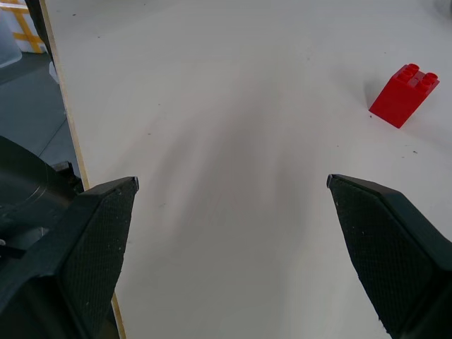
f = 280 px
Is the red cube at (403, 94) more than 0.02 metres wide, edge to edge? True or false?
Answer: True.
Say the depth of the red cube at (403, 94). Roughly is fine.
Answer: The red cube at (403, 94) lies at roughly 22 centimetres from the camera.
